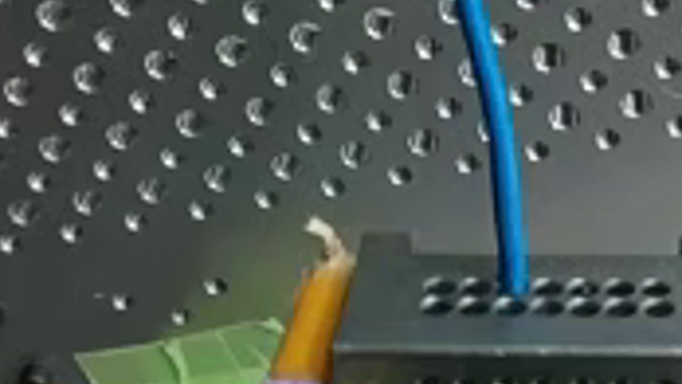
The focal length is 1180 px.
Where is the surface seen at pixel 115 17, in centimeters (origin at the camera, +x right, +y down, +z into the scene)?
(-5.7, -4.5, 31.4)

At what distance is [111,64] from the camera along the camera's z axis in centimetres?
32.4

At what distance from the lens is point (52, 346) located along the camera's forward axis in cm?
40.1

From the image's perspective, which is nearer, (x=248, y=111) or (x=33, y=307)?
(x=248, y=111)

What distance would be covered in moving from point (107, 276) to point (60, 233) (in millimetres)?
20

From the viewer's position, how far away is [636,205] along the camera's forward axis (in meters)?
0.33

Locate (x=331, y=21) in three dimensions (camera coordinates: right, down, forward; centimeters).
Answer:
(-0.3, -4.4, 30.6)

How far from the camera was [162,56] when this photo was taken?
0.33 metres

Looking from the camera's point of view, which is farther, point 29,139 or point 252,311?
point 252,311

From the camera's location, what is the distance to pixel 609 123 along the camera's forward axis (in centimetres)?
31.6

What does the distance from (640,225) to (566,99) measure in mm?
51

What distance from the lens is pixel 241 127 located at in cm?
33.2

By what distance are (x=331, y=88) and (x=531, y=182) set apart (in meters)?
0.06

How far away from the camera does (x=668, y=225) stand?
0.34 meters

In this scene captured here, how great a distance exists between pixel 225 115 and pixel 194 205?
0.124 feet

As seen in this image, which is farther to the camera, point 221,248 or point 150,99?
point 221,248

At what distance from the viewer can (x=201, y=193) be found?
0.35 m

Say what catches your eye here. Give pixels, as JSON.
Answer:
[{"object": "dark connector", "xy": [542, 323]}]
